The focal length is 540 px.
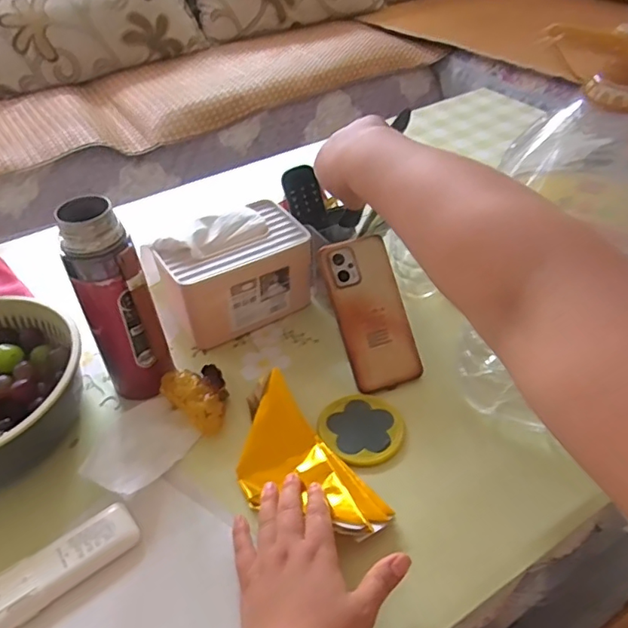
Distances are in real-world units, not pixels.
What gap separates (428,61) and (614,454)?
161.7 cm

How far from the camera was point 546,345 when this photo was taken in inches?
10.82

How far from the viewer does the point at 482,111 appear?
113.8 centimetres

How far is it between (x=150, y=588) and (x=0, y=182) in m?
1.040

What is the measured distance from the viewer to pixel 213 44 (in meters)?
1.723

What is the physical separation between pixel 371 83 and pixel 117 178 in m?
0.770

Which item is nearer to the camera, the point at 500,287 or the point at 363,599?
the point at 500,287

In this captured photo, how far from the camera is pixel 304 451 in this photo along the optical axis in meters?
0.513

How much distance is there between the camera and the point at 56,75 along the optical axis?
1.483m

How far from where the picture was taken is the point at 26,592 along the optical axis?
40.9 centimetres

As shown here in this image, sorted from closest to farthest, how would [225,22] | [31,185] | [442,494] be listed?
1. [442,494]
2. [31,185]
3. [225,22]

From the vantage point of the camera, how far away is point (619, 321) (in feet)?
0.833

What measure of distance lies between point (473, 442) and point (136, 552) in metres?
0.326

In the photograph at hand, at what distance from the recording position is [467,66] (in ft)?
5.201

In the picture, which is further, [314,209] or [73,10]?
[73,10]

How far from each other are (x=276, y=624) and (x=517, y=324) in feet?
0.835

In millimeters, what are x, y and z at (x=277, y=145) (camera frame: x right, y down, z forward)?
(-99, -456, 1481)

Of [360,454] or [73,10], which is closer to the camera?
[360,454]

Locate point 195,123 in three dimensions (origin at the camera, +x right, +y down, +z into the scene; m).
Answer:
(-0.293, -0.470, 1.345)

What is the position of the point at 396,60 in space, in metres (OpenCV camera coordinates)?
(0.240, -0.731, 1.587)

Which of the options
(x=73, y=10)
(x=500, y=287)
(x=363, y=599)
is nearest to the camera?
(x=500, y=287)

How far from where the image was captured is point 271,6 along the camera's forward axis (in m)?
1.784

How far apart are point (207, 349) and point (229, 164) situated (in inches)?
35.07
